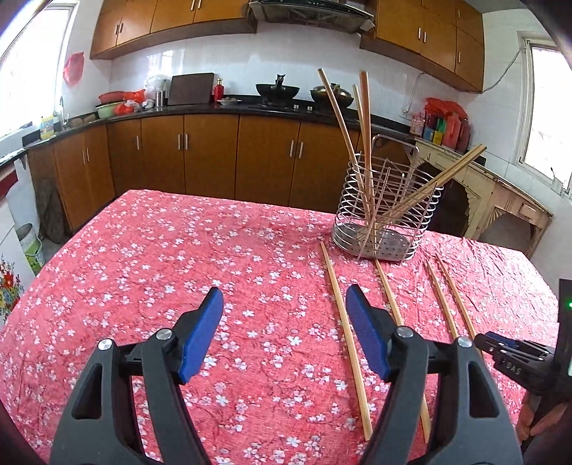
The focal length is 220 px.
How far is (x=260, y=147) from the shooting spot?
49.68 inches

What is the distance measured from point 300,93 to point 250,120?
0.660m

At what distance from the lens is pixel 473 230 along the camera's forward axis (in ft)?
2.121

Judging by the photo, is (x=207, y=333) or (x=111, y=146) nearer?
(x=207, y=333)

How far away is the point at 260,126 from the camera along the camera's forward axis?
1.189 metres

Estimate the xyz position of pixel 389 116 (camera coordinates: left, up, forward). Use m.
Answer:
(-0.899, 1.003, 1.557)

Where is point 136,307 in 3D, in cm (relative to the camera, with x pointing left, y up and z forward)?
(15.0, -7.6, 17.7)

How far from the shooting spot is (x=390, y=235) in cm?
33.8

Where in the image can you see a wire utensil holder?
[386, 211]

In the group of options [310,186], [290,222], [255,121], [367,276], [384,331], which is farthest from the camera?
[310,186]

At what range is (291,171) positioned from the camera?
1.343 metres

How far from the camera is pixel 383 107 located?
152.2 cm

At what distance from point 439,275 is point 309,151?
3.721 feet

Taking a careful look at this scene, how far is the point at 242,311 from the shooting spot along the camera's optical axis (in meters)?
0.201

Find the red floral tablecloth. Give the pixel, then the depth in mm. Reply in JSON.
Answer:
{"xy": [178, 271], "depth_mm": 231}

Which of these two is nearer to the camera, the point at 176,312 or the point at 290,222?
the point at 176,312

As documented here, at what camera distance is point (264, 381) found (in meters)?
0.146

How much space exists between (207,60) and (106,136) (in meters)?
1.027

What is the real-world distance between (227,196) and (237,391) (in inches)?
55.63
